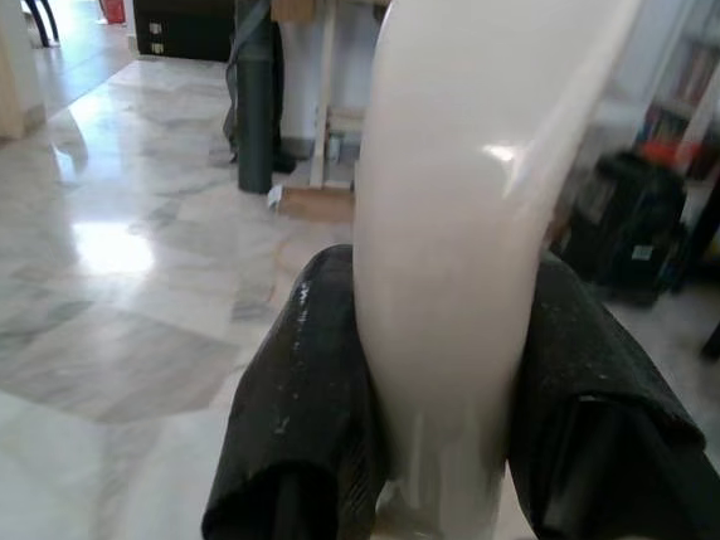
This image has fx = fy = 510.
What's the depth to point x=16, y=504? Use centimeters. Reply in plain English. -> Relative to the camera, point x=16, y=504 sits at a depth of 83.8cm.
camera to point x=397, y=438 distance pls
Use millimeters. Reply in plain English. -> Point x=397, y=438 sits 65mm from the camera.
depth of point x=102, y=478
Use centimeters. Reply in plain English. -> Looking through the camera, point x=102, y=478 is about 87.6cm away.
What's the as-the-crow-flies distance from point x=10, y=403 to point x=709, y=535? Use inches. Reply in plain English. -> A straight line from point x=10, y=403 to point x=709, y=535 would be 45.8in long.
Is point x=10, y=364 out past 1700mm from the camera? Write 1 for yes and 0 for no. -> 0
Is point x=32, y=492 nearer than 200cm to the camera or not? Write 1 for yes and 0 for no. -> 1
